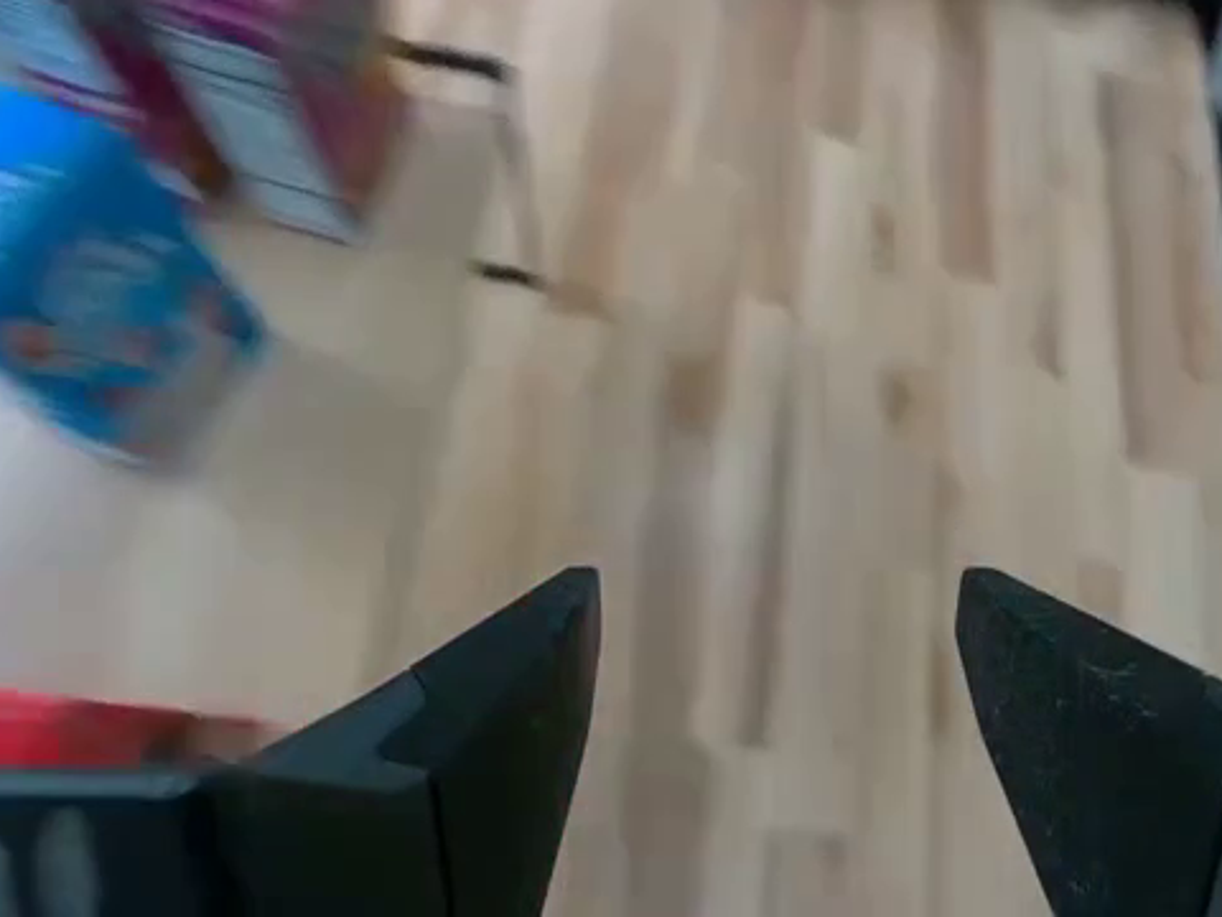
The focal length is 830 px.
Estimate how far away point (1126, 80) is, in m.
0.661
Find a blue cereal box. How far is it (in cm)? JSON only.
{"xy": [57, 276], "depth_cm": 23.3}
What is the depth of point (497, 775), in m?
0.069
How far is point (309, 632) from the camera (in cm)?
30.8
